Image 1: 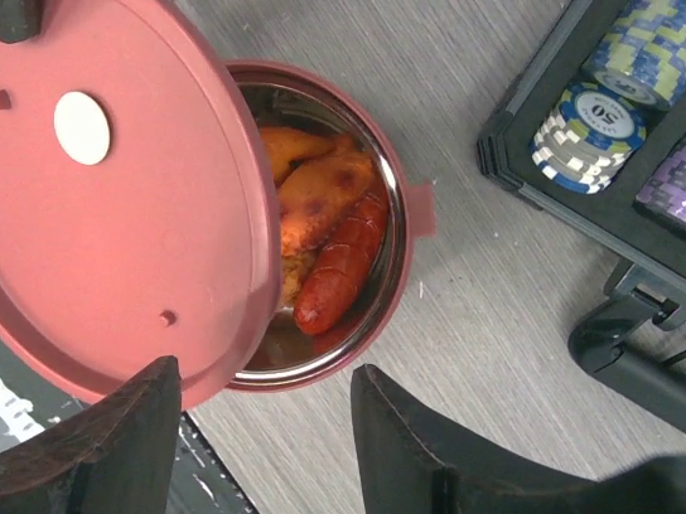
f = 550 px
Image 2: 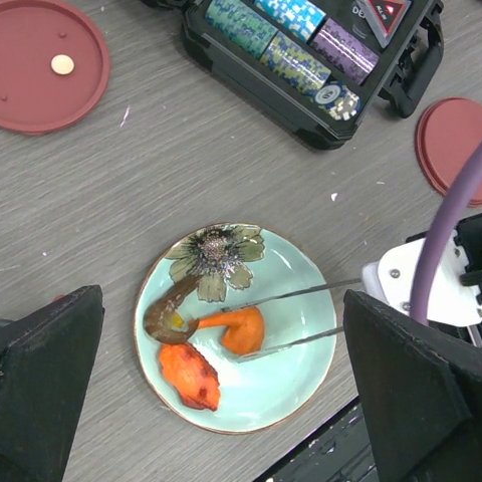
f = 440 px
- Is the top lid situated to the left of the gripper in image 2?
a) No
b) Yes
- b
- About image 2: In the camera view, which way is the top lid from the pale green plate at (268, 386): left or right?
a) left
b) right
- a
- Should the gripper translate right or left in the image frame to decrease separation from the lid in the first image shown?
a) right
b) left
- b
